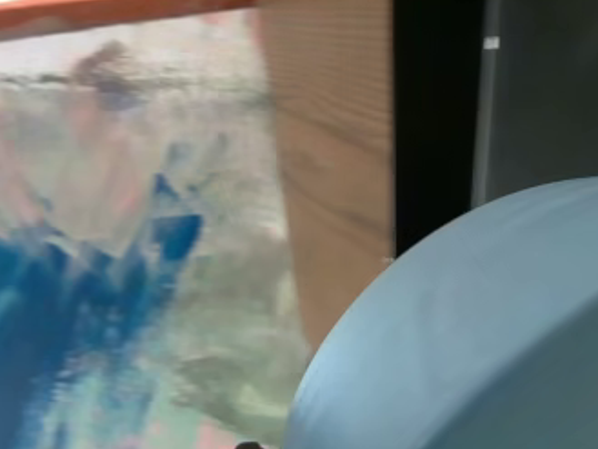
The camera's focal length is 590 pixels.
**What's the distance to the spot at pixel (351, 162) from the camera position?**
approximately 419 mm

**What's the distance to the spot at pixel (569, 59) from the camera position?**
approximately 211 mm

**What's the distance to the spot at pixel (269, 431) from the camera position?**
approximately 725 mm

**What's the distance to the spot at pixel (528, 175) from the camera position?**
approximately 243 mm

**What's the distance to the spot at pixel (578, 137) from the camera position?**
approximately 213 mm

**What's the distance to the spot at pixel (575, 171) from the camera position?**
approximately 218 mm

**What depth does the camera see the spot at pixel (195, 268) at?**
approximately 623 mm

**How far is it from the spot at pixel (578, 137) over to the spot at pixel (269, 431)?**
approximately 605 mm

